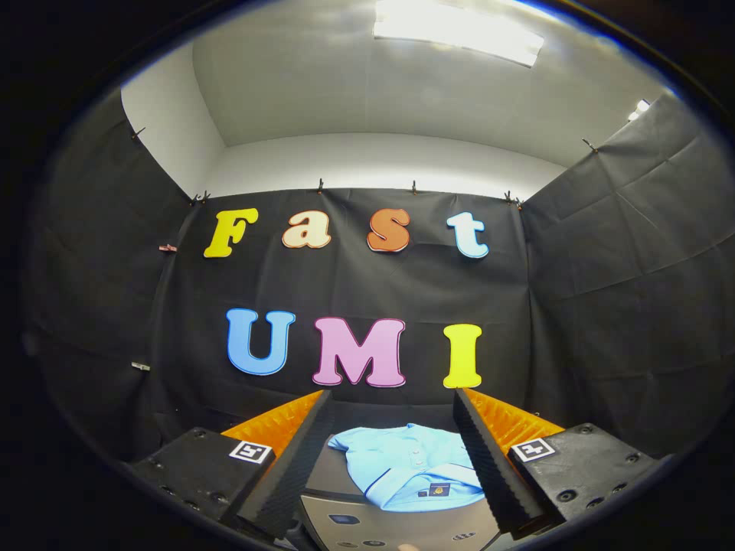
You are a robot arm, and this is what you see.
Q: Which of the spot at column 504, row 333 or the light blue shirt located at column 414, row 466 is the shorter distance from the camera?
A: The nearer one is the light blue shirt located at column 414, row 466.
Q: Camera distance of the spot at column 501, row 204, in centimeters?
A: Close to 114.5 cm.
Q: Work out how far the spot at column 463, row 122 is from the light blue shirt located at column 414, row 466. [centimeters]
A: It comes to 268.0 cm.
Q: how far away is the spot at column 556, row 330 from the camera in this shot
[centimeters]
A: Its depth is about 73.6 cm.
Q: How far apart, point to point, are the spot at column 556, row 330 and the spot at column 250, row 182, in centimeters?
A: ~242.2 cm
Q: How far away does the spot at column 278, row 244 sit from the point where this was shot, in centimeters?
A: About 112.6 cm.
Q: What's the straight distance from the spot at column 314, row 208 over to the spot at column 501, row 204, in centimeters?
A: Roughly 97.5 cm in a straight line.
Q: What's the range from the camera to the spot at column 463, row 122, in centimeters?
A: Roughly 182.5 cm.
